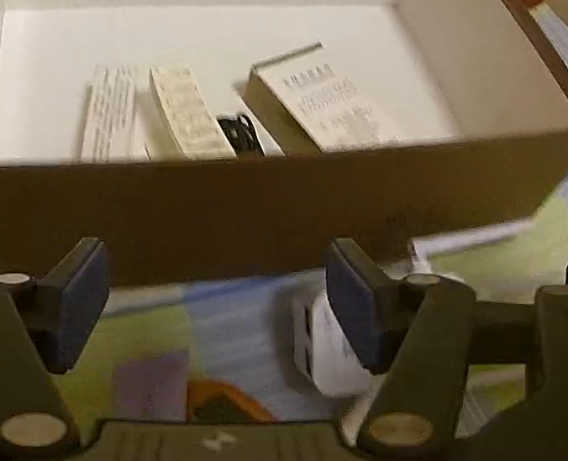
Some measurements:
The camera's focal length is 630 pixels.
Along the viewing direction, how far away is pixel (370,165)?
280 mm
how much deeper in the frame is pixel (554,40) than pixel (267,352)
215 mm
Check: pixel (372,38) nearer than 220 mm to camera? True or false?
False
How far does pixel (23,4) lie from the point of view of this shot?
428 mm
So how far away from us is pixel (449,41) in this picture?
453 mm
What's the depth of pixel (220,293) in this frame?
354 mm
